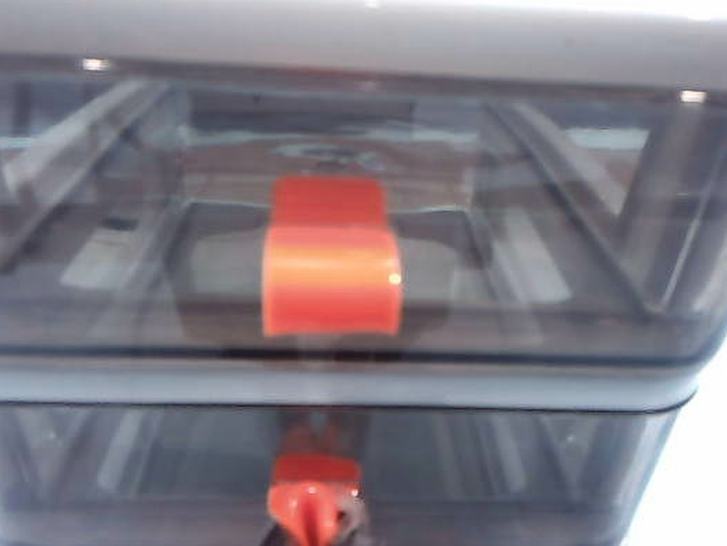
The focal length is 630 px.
**Question:** What's the distance between the point at (x=713, y=492) and the drawer at (x=333, y=321)?
a) 8.2 centimetres
b) 20.2 centimetres
c) 31.8 centimetres
d) 12.9 centimetres
**Answer:** b) 20.2 centimetres

**Question:** What's the distance between the point at (x=504, y=208) and the point at (x=283, y=107)?
a) 13.5 centimetres
b) 3.4 centimetres
c) 6.7 centimetres
d) 27.0 centimetres
**Answer:** b) 3.4 centimetres

**Question:** What's the distance between the point at (x=146, y=166) and the point at (x=256, y=443)?
a) 5.0 centimetres
b) 8.0 centimetres
**Answer:** a) 5.0 centimetres

**Question:** What's the distance between the point at (x=639, y=16) and the point at (x=137, y=195)?
a) 4.4 centimetres
b) 6.8 centimetres
**Answer:** b) 6.8 centimetres

**Question:** From this vantage point, how far off is the drawer at (x=333, y=321)?
a) 43.9 centimetres
b) 8.0 centimetres
c) 24.9 centimetres
d) 14.1 centimetres
**Answer:** b) 8.0 centimetres

**Question:** Estimate how far from the lens the point at (x=137, y=195) is.
a) 2.3 centimetres
b) 4.4 centimetres
c) 8.5 centimetres
d) 16.5 centimetres
**Answer:** c) 8.5 centimetres

